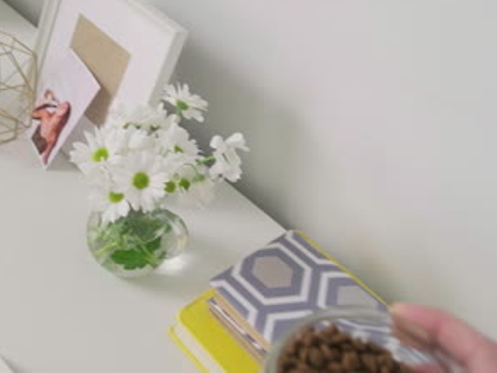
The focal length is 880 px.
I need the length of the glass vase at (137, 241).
98 mm.
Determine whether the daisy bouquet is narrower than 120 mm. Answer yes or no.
No.
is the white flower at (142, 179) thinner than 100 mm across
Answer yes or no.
Yes.
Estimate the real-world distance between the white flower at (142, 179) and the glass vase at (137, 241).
92 mm.
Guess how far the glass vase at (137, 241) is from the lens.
859 mm.
